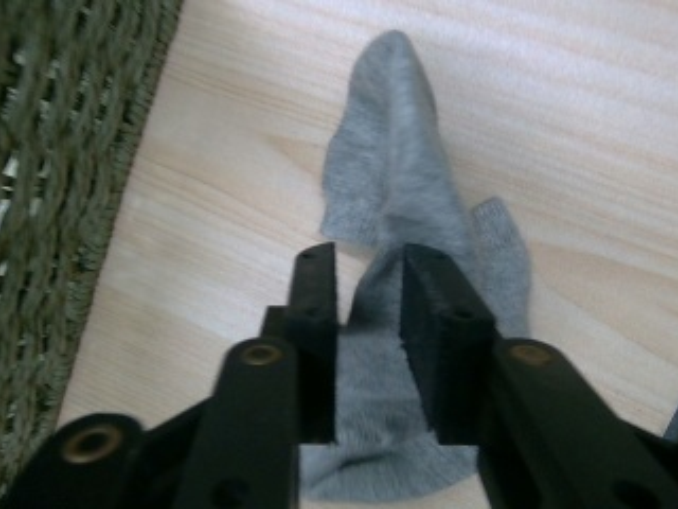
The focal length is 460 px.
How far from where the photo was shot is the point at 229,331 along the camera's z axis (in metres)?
0.159

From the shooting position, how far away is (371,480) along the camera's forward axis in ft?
0.462

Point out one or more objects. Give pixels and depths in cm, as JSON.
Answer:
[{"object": "grey sock", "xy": [412, 200], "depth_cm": 10.5}]

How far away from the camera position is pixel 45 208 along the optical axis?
12.7cm

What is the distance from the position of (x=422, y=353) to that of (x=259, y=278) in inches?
3.25

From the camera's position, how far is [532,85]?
135 millimetres

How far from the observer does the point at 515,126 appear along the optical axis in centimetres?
13.7

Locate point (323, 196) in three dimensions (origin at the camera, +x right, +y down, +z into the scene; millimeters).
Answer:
(-5, -19, 149)

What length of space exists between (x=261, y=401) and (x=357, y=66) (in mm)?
112

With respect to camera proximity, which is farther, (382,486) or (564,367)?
(382,486)

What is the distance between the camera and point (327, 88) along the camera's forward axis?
0.145 metres

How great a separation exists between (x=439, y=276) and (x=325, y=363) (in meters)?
0.029

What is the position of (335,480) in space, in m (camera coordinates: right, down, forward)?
(-0.001, 0.071, 0.145)

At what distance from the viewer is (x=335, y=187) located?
14.6 centimetres

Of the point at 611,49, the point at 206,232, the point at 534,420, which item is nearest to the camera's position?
the point at 534,420

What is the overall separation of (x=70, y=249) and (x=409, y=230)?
0.108m

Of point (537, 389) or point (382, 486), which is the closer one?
point (537, 389)

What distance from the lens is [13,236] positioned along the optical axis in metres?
0.120
